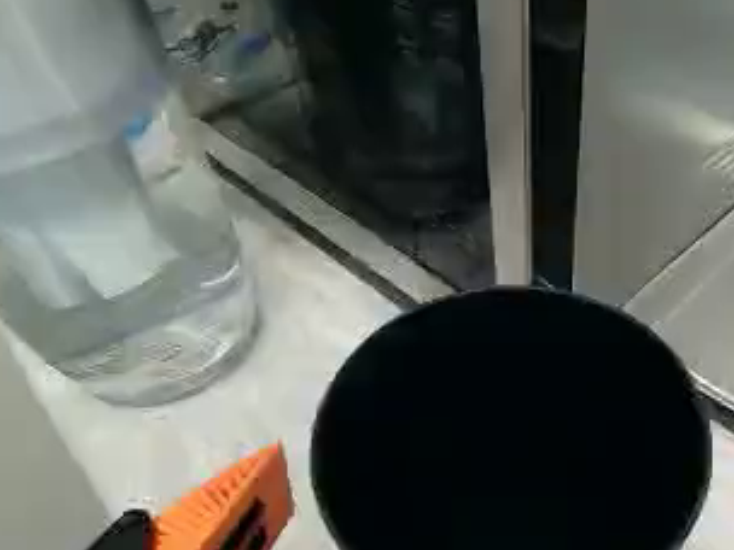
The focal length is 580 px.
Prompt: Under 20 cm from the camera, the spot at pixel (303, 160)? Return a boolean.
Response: False

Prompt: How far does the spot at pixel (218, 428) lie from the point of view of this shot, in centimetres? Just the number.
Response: 35.5

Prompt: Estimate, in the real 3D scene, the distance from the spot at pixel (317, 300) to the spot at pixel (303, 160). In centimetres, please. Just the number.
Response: 9.6

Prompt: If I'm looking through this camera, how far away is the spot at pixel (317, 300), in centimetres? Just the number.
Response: 42.4

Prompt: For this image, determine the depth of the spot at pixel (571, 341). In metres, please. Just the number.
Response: 0.150

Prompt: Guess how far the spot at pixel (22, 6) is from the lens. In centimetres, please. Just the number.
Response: 24.0

